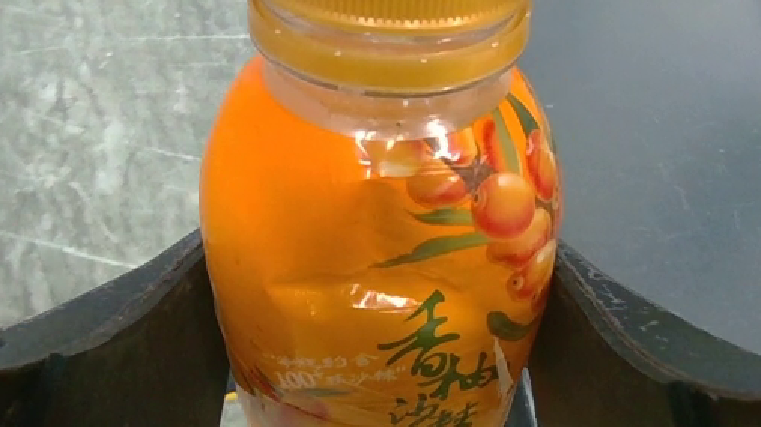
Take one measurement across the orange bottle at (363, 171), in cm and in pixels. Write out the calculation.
True size ≈ 5.6 cm
Edges: (202, 171), (557, 171)
Size in pixels = 557 − 202 = 355 px
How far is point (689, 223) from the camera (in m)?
0.517
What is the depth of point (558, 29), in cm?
57.2
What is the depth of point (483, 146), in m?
0.092
